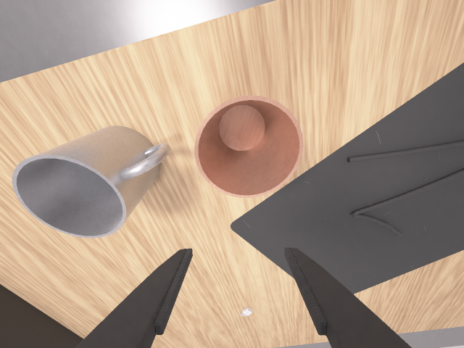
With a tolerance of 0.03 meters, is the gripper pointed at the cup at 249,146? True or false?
False.

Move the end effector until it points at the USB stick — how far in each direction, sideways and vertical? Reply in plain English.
Shift 0.026 meters right and 0.336 meters down.

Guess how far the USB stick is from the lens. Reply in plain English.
0.407 meters or so.

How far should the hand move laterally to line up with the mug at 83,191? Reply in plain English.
It comes to 0.177 meters left.

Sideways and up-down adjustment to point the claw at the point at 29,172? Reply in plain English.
It needs 0.174 meters left and 0.028 meters up.

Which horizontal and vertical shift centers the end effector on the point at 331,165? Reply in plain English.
0.129 meters right and 0.022 meters up, roughly.

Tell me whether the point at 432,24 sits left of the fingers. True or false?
False.

